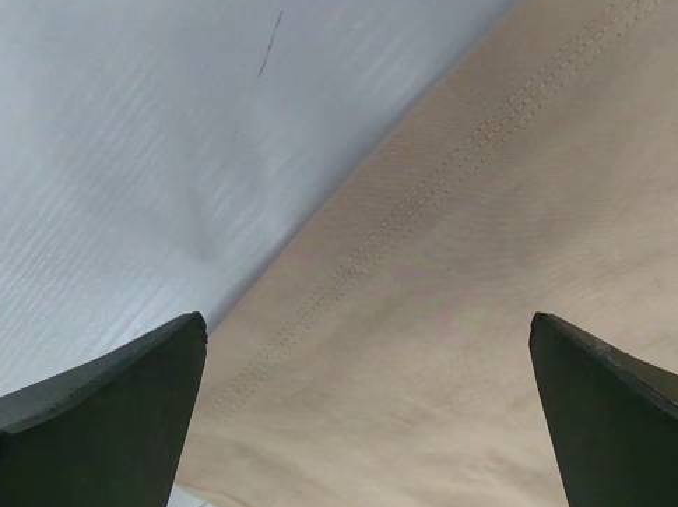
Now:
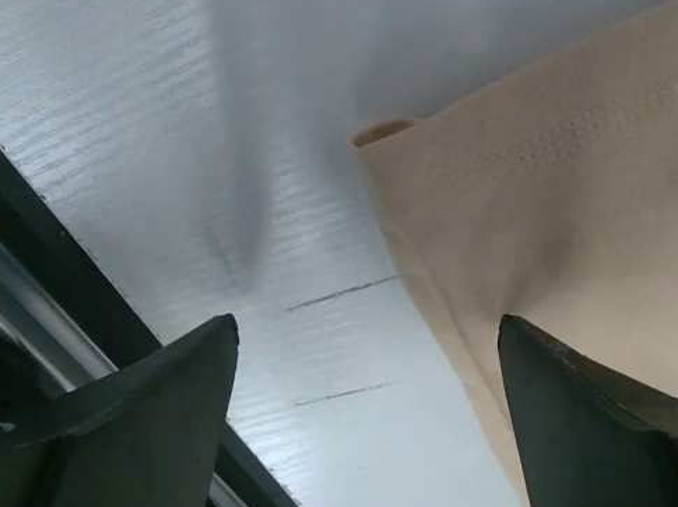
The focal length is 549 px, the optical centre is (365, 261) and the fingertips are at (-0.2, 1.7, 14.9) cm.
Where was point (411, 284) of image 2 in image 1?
[217, 503]
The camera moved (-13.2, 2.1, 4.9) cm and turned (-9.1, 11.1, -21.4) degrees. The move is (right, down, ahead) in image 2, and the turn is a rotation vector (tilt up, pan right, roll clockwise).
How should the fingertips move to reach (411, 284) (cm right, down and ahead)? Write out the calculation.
Same point in image 1: (217, 503)
Lens distortion: small
Without the rotation = (217, 503) rotated by (9.1, -11.1, 21.4) degrees = (40, 331)
Parallax in x = 40 − 411 = -371 px
Pixels from centre = 40 − 365 = -325 px
Depth = (focal length × move right − pixels from centre × move ahead) / parallax = (549 × (-13.2) − (-325) × 4.9) / (-371) = (-7246.8 − (-1592.5)) / (-371) = -5654.3 / (-371) = 15.2 cm
Right of the camera = (x − centre x) × depth / focal length = (411 − 365) × 15.2 / 549 = 1.3 cm
Down from the camera = (y − centre y) × depth / focal length = (284 − 261) × 15.2 / 549 = 0.6 cm
From the fingertips = (right, down, depth) − fingertips = (1.3, 0.6, 15.2) − (-0.2, 1.7, 14.9) = (1.5, -1.1, 0.3) cm
Is that point where the fingertips would close? maybe
